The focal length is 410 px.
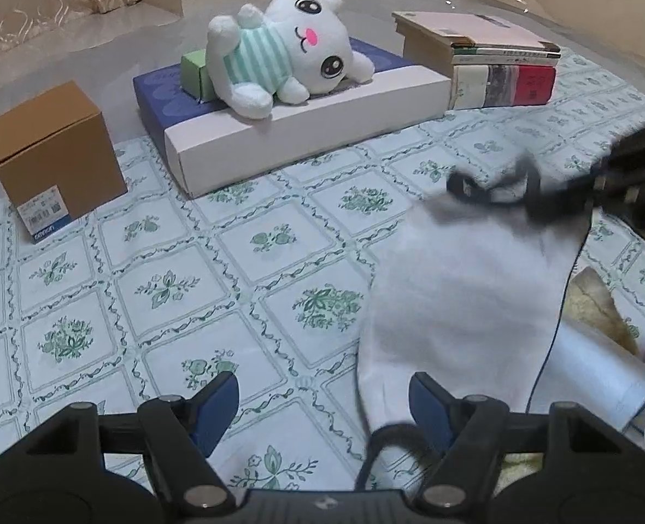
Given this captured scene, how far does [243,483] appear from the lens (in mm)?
211

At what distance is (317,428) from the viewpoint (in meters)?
0.238

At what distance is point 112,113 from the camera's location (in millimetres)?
530

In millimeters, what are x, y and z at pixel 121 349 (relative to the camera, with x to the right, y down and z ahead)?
(-148, 63, 271)

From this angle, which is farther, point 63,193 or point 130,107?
point 130,107

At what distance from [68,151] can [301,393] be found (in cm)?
31.0

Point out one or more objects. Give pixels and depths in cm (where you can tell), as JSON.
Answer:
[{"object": "pale blue mask", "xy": [598, 377], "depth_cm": 18.5}, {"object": "brown carton", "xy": [54, 153], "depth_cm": 31.8}, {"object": "white cloth face mask", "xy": [467, 306]}, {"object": "white plush rabbit", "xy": [292, 52], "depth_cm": 37.1}, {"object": "flat blue-and-white box", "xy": [303, 120], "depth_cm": 40.2}]

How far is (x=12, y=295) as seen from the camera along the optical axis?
30.0 centimetres

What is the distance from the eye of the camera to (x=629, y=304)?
0.991ft

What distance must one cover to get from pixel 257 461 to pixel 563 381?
18.5 cm

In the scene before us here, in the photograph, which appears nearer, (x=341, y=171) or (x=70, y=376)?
(x=70, y=376)

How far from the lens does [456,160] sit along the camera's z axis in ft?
1.437

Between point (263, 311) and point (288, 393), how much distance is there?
0.071 metres

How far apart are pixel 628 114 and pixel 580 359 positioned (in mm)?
733

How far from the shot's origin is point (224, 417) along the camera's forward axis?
0.120 m

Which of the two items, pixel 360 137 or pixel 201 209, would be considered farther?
pixel 360 137

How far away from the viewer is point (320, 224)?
364 millimetres

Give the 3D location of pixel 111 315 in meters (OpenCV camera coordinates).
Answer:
(-0.167, 0.040, 0.291)
